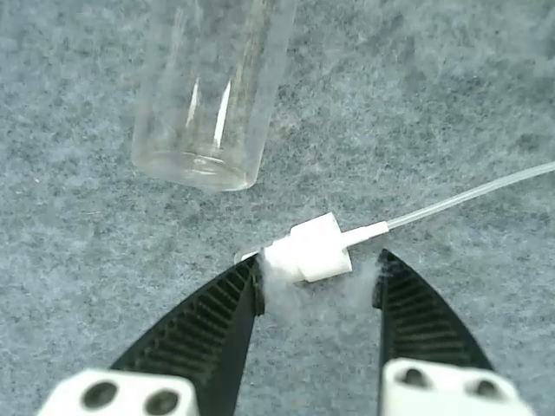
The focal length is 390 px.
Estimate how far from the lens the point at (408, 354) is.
I'd say 3.4 inches.
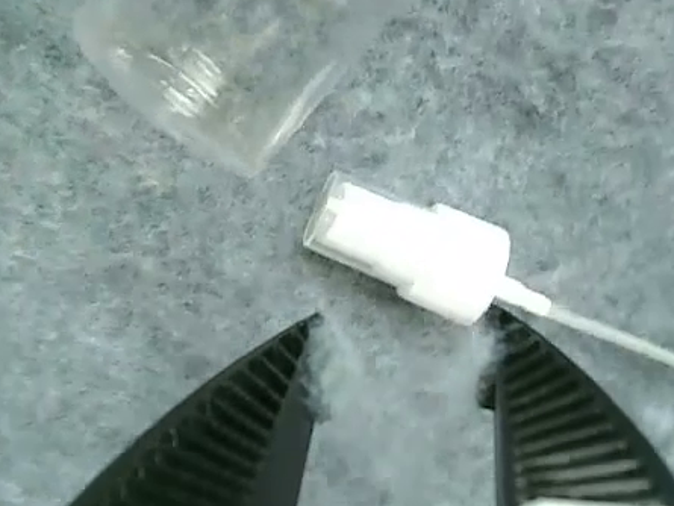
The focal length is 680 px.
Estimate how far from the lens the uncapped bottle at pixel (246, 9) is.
I'd say 5.7 inches.
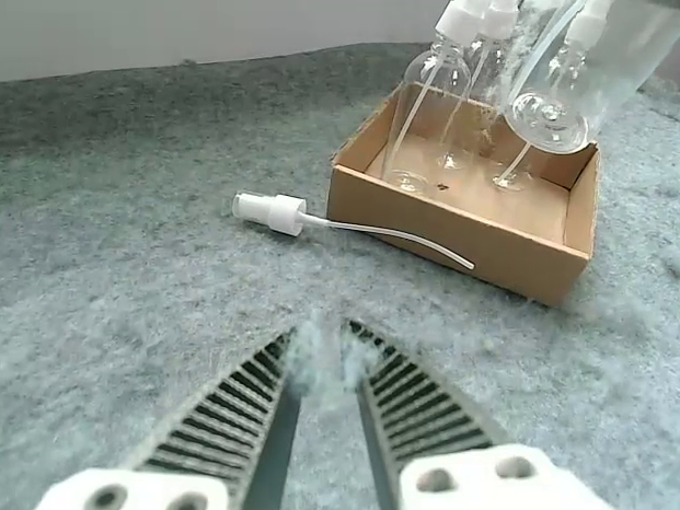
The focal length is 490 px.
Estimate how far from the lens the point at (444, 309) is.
I'd say 11.0 inches.
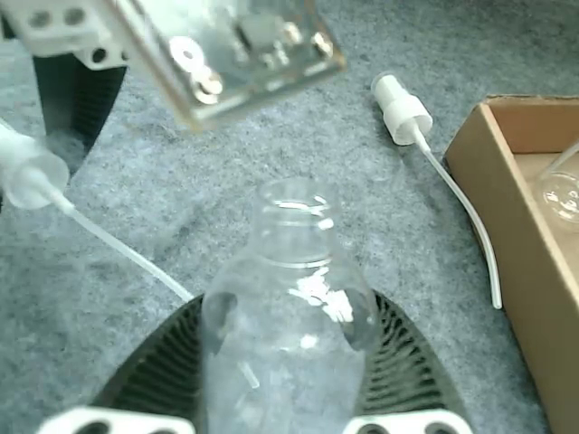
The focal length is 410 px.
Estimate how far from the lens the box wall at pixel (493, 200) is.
I'd say 7.6 inches.
